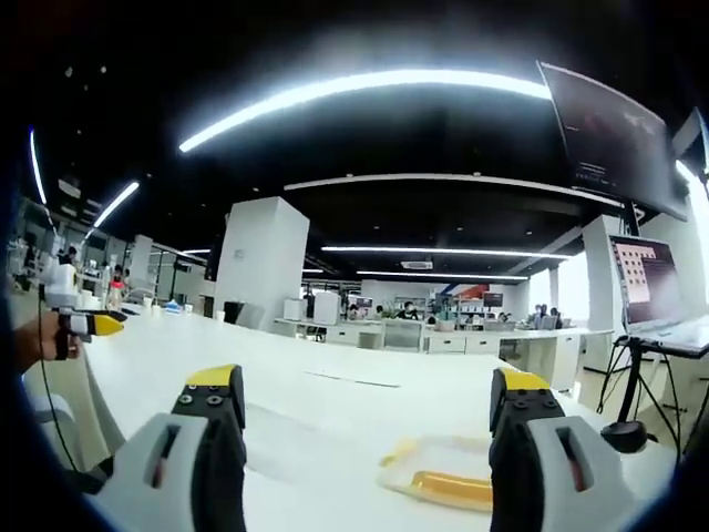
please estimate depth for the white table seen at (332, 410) In this image, the depth of the white table seen at (332, 410) is roughly 39.6 cm.
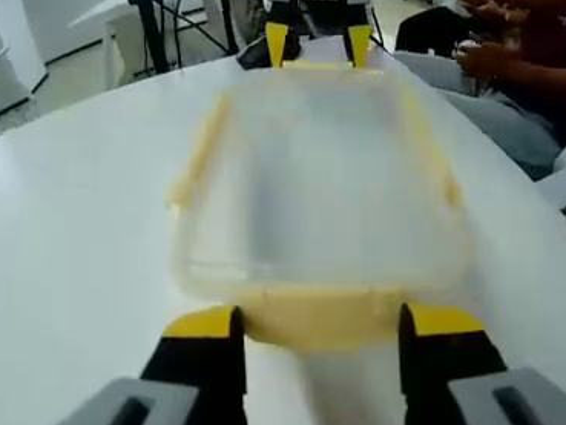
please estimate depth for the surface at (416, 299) In this image, the depth of the surface at (416, 299) is roughly 11.9 cm.
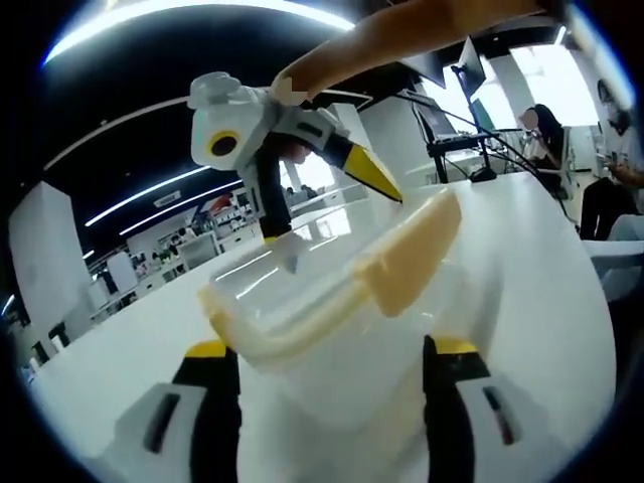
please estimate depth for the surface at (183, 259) In this image, the depth of the surface at (183, 259) is roughly 173.8 cm.
